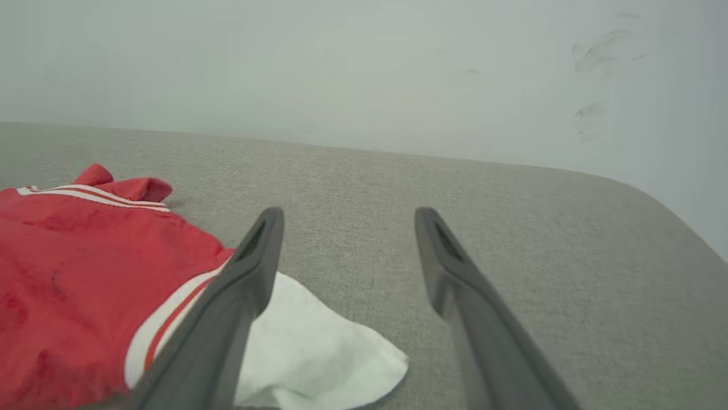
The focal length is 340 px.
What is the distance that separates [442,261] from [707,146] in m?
0.740

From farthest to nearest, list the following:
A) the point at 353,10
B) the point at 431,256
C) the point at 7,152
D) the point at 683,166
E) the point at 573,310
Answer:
1. the point at 683,166
2. the point at 353,10
3. the point at 7,152
4. the point at 573,310
5. the point at 431,256

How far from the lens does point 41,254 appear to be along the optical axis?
0.186 meters

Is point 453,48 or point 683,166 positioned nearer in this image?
point 453,48

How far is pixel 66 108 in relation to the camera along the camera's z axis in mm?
654

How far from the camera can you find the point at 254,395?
15.7 centimetres

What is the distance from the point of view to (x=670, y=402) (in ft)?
0.610

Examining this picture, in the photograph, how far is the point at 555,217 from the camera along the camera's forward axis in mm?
320

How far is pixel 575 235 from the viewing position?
29.9 centimetres

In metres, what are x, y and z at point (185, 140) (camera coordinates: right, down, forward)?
(-0.233, -0.084, 0.417)

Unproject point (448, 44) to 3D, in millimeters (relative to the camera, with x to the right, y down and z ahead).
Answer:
(133, -253, 520)

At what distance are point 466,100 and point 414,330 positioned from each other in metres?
0.462

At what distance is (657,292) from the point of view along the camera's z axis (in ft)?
0.833

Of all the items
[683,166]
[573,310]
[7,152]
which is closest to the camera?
[573,310]

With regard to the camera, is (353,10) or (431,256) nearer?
(431,256)

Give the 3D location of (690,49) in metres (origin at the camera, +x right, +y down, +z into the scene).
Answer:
(0.482, -0.230, 0.481)

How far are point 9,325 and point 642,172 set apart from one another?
824 millimetres

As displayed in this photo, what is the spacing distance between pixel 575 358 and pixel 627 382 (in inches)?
1.14

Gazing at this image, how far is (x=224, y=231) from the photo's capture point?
0.263 meters

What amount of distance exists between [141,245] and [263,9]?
1.494 ft

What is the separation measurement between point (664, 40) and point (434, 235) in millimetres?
622

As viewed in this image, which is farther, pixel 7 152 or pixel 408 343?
pixel 7 152

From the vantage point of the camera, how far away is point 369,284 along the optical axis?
0.231 metres
